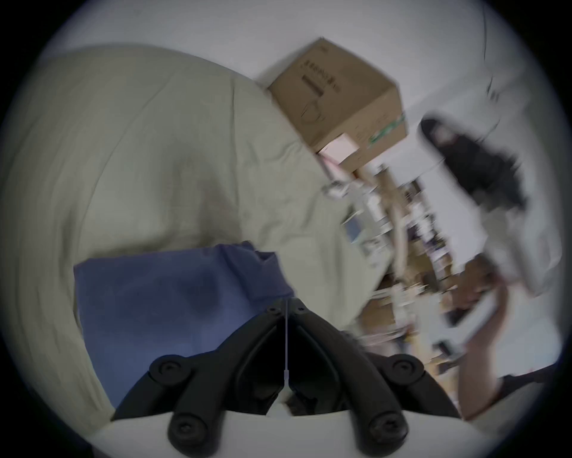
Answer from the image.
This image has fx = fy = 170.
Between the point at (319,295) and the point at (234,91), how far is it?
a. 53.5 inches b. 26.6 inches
b
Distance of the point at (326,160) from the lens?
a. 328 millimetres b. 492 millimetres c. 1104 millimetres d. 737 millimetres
d
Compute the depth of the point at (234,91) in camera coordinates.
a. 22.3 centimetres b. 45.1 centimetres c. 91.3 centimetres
b
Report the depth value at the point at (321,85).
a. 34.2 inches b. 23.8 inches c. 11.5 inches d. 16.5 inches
b
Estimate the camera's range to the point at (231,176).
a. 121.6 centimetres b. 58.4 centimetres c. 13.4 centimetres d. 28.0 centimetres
d
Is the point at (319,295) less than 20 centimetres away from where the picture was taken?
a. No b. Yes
a
